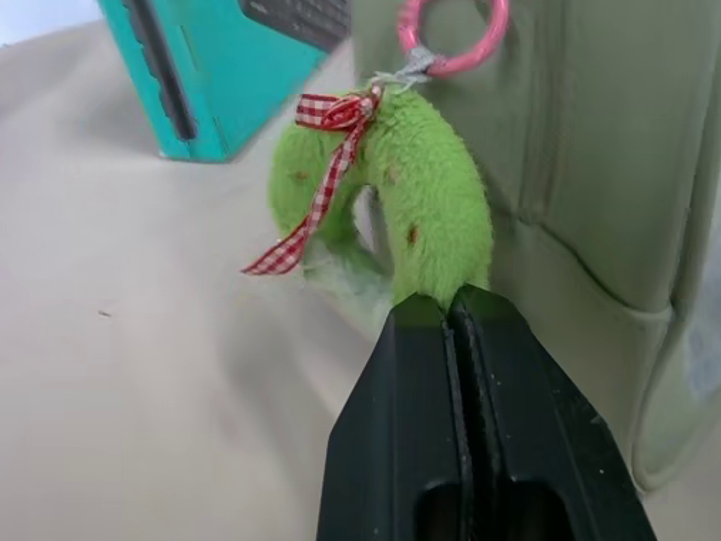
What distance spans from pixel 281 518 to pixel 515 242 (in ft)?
0.335

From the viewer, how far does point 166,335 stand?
0.714 feet

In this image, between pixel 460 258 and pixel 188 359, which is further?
pixel 188 359

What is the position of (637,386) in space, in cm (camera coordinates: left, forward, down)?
(-5.7, 11.1, 2.4)

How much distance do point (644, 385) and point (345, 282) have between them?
0.067 m

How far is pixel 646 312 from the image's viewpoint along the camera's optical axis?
99mm

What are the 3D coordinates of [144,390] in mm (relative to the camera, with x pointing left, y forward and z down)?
(75, 198, 42)

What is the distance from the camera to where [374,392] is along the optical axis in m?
0.069

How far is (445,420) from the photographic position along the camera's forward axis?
6.3 cm

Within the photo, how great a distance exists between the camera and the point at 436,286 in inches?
3.71

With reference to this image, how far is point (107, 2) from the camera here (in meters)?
0.268

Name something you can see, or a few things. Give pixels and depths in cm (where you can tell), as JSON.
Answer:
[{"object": "green plush keychain", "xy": [395, 212], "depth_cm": 10.2}, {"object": "red checked ribbon", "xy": [325, 195], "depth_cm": 11.6}, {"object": "pink ring", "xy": [452, 20]}]

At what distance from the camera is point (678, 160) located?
0.275 feet

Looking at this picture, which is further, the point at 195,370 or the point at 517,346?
the point at 195,370

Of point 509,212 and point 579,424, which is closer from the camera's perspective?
point 579,424

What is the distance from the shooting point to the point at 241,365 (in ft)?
0.662

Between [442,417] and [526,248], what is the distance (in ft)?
0.191

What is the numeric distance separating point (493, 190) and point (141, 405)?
14.4 centimetres
